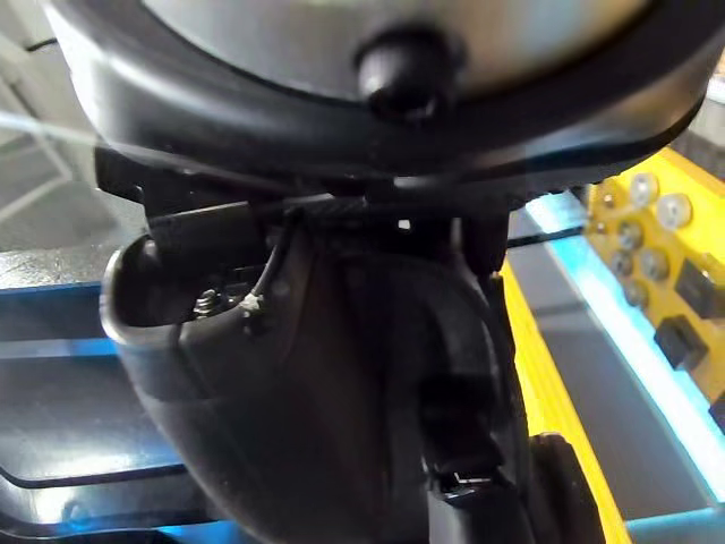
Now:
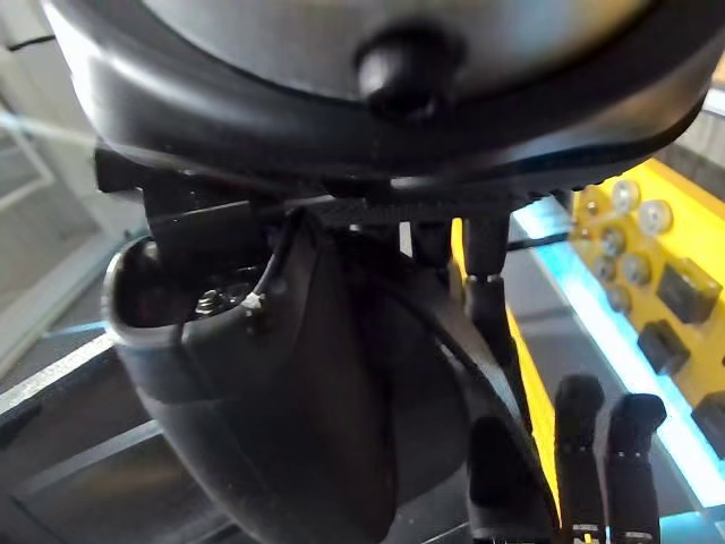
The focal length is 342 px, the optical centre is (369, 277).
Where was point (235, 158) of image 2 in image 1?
on the gripper
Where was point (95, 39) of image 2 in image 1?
on the gripper
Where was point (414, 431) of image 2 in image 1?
moved
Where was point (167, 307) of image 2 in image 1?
on the gripper
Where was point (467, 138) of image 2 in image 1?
on the gripper
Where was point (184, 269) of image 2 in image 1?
on the gripper
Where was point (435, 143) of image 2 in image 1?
on the gripper
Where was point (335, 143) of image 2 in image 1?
on the gripper
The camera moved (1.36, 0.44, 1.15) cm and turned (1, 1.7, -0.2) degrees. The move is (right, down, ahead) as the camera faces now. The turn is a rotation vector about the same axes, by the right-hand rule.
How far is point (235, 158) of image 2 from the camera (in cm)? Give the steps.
In image 1: it moves with the camera, so can't triangulate
Estimated depth ≈ 5.5 cm
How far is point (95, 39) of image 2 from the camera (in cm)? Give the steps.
In image 1: it moves with the camera, so can't triangulate
Estimated depth ≈ 4.3 cm
